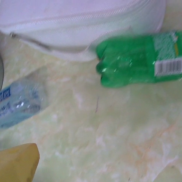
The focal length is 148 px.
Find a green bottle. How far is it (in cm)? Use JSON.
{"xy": [154, 59], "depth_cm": 16.0}
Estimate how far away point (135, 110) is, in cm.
21.5
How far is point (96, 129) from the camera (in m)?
0.230
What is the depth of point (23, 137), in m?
0.280
